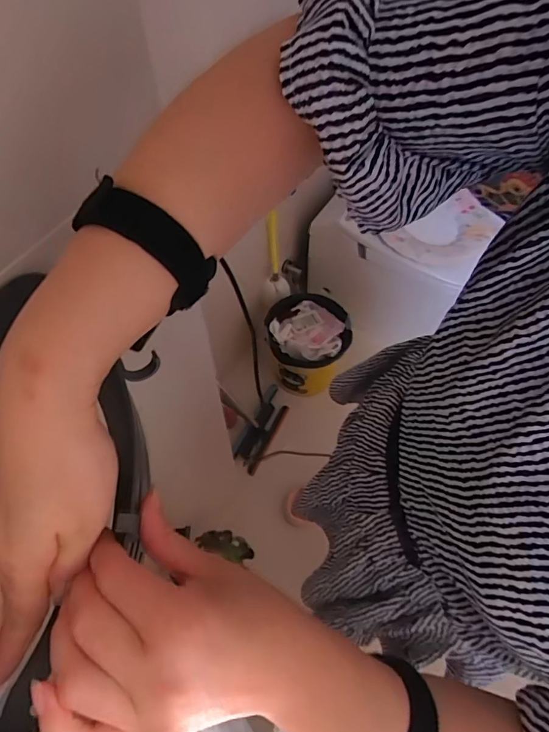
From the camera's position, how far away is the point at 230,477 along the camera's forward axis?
1442 mm

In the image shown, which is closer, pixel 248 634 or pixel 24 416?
pixel 24 416

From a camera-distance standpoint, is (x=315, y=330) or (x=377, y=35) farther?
(x=315, y=330)

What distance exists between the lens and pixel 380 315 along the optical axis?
5.779 ft

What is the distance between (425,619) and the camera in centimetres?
46.1

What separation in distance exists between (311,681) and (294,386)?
1.376 m

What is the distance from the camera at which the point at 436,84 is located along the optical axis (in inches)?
8.60

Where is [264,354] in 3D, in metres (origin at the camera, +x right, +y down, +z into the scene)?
(-0.034, -0.041, 1.565)

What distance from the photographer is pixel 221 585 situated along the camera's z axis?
231mm

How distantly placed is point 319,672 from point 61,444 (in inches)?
6.76

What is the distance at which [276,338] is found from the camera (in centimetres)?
148.0

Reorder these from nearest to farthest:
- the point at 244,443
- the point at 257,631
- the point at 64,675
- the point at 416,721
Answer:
the point at 64,675 < the point at 257,631 < the point at 416,721 < the point at 244,443

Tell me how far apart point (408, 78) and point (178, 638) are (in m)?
0.281

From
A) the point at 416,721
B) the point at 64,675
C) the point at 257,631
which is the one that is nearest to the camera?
the point at 64,675

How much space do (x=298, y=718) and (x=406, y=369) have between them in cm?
38.7

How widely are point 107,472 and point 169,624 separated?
74mm

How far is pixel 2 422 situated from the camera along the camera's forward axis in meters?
0.197

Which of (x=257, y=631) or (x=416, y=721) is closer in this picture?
(x=257, y=631)

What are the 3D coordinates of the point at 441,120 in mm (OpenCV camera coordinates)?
(84, -123, 228)

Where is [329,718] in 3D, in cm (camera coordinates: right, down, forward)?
(2.8, 18.1, 23.4)

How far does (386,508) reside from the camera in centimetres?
46.2

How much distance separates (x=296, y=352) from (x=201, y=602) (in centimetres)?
126.3

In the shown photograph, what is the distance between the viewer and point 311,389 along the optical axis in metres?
1.675
